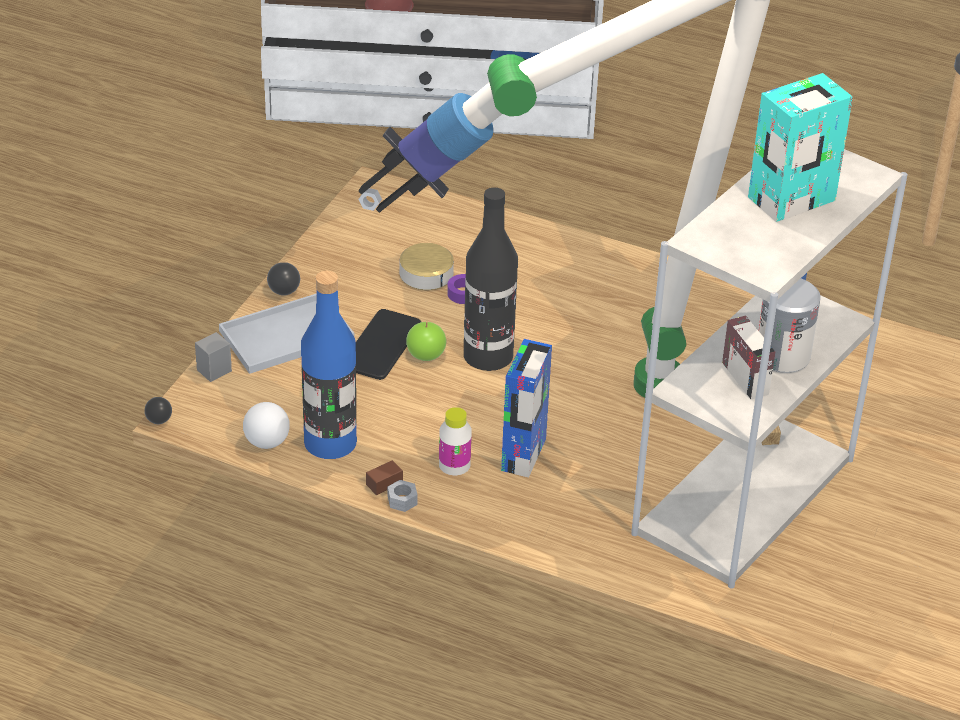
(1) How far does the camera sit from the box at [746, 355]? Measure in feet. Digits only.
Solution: 9.3
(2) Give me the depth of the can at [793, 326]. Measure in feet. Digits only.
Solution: 9.3
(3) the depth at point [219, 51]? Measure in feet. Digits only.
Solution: 16.9
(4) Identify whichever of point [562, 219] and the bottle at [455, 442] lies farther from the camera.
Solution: point [562, 219]
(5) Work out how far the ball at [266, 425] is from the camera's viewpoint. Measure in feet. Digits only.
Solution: 10.1
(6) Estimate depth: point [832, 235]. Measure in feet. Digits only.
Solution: 8.9
